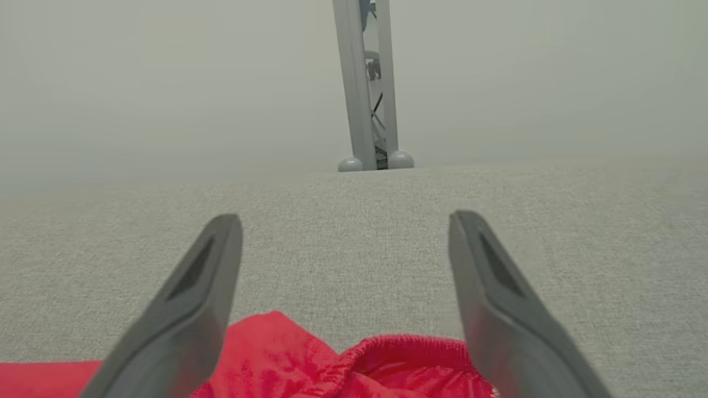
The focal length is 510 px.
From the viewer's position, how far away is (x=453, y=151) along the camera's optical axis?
2.573 feet

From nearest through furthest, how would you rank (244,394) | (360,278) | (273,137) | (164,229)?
(244,394) → (360,278) → (164,229) → (273,137)

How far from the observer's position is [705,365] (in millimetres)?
261

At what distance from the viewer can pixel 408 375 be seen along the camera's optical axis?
0.834ft

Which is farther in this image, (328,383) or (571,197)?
(571,197)

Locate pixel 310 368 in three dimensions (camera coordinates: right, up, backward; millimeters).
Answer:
(-21, -80, -243)

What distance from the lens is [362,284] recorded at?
33.0 centimetres

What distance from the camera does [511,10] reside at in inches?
26.20

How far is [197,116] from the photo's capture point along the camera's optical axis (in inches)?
30.12

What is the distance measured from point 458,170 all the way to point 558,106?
339 millimetres

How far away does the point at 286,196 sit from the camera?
450 mm

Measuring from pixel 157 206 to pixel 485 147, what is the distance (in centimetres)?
49.4

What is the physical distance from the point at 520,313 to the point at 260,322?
0.192 metres

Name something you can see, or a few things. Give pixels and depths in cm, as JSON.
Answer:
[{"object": "waistband", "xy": [393, 393], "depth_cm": 23.4}]

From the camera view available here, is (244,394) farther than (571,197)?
No

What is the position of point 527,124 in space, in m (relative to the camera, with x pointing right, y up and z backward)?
(0.250, 0.108, -0.748)

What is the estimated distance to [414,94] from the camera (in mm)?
742

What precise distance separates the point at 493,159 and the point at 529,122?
0.247ft
